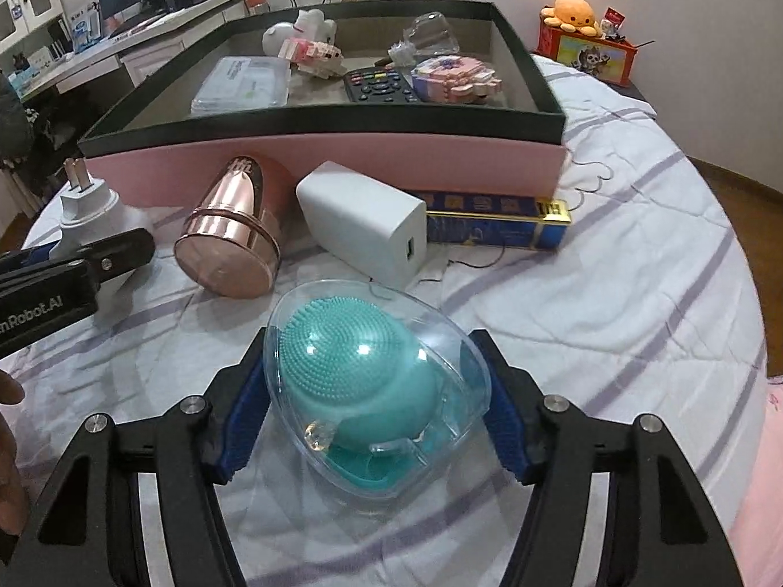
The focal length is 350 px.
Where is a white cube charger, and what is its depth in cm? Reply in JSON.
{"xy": [372, 225], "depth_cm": 12.4}
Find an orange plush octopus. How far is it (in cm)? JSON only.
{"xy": [573, 14], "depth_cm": 79.6}
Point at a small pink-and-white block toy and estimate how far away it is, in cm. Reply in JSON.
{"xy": [452, 78], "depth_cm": 20.8}
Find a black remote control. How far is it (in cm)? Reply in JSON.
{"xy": [370, 83], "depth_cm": 23.2}
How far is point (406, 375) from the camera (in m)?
0.086
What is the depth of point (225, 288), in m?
0.146
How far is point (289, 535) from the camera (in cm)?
8.4
